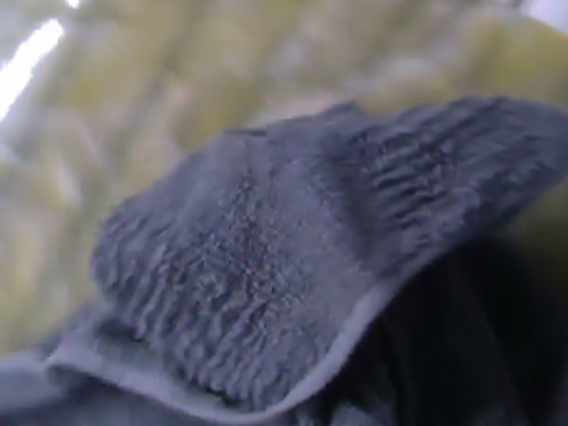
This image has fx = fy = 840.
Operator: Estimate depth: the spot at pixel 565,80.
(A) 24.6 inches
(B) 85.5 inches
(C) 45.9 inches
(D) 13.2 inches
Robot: D
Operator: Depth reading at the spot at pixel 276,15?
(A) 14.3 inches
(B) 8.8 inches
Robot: A
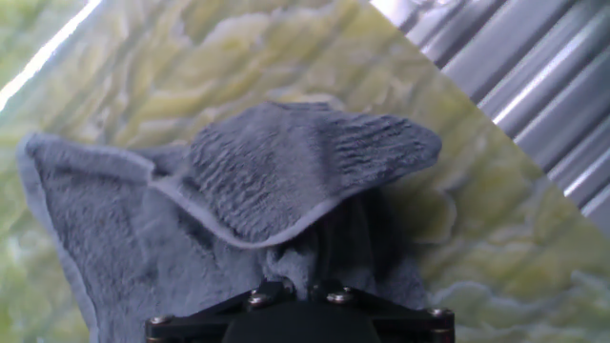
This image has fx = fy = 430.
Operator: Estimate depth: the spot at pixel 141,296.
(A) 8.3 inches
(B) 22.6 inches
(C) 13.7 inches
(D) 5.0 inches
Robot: C
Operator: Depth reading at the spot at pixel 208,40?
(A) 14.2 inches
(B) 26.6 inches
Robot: A
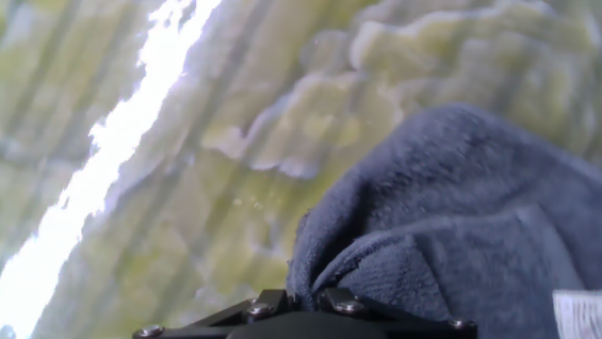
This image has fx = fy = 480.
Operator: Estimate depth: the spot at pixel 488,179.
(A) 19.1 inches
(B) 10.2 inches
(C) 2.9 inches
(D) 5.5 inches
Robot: B
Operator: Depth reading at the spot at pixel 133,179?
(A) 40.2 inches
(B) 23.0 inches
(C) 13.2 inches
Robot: C
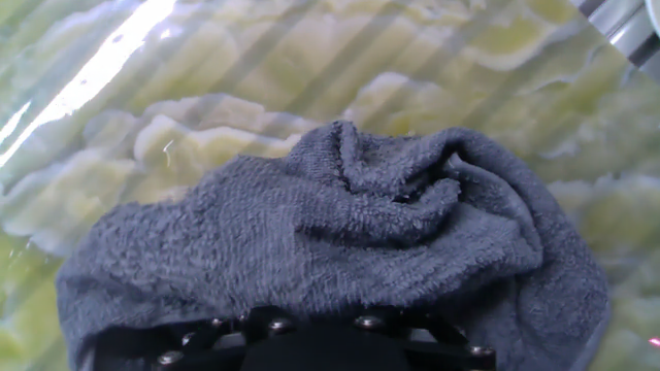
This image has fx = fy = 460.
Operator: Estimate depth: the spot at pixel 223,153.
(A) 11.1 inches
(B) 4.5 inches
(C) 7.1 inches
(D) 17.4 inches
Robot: A
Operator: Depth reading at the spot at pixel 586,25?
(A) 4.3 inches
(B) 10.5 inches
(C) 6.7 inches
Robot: B
